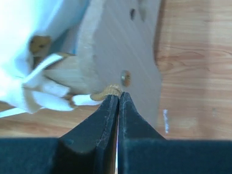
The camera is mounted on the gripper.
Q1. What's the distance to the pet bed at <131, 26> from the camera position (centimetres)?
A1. 19.2 cm.

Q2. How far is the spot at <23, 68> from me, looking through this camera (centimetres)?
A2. 17.7 cm.

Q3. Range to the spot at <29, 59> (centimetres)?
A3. 17.5 cm.

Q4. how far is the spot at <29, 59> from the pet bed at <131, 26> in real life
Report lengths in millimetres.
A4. 83 mm.

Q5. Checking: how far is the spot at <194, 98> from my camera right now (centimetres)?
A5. 25.5 cm.

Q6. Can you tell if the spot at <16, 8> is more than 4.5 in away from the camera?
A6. Yes.

